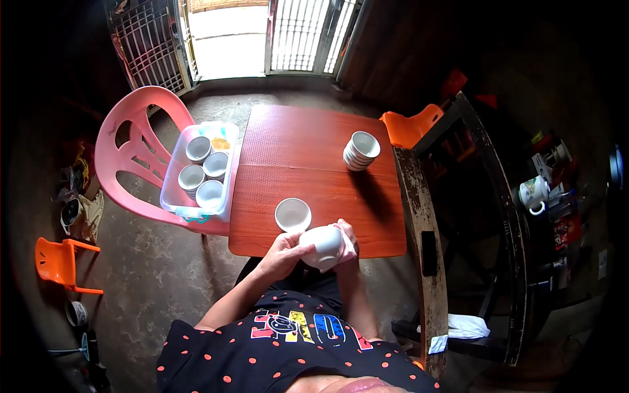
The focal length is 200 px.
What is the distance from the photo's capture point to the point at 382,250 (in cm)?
60.8

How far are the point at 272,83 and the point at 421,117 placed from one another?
1.203m

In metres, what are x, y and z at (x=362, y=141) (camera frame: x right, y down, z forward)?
(0.150, -0.168, 0.608)

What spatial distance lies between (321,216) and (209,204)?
14.14 inches

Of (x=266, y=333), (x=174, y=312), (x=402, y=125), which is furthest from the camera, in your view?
(x=402, y=125)

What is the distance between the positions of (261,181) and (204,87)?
4.375ft

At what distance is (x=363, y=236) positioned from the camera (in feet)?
2.089

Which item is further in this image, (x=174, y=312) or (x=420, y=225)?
(x=174, y=312)

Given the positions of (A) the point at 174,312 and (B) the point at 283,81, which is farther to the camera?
(B) the point at 283,81

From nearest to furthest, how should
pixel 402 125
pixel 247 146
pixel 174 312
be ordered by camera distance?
pixel 247 146
pixel 174 312
pixel 402 125

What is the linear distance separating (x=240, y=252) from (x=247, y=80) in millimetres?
1479

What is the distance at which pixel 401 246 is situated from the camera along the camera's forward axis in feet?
2.053

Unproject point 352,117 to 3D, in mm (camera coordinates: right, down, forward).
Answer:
(165, -340, 829)

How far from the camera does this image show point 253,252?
542 millimetres

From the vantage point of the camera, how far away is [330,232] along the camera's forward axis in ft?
1.246

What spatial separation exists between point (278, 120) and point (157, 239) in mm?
1027

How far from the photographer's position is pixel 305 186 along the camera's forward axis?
65.1 cm

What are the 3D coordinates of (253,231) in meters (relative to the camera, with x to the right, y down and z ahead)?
(-0.179, 0.105, 0.565)

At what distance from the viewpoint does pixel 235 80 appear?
54.97 inches

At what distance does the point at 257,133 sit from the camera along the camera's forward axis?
2.268ft

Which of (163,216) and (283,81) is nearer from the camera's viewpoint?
(163,216)

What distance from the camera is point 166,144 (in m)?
1.316

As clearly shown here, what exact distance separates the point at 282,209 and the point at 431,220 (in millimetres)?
606
